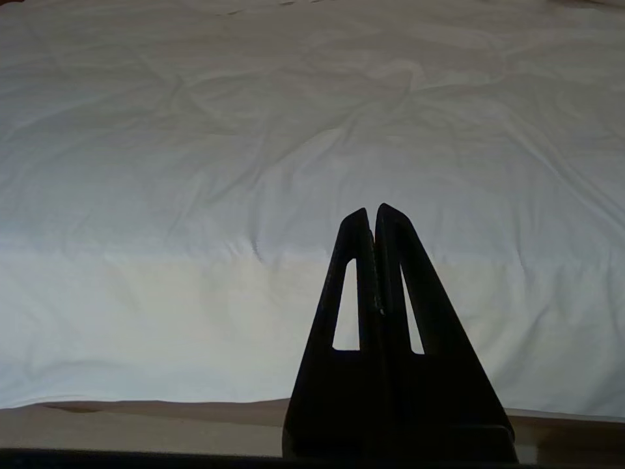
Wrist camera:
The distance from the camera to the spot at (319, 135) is 44.8 centimeters.
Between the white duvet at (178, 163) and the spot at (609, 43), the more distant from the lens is the spot at (609, 43).
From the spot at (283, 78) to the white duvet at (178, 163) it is 21.2 centimeters.
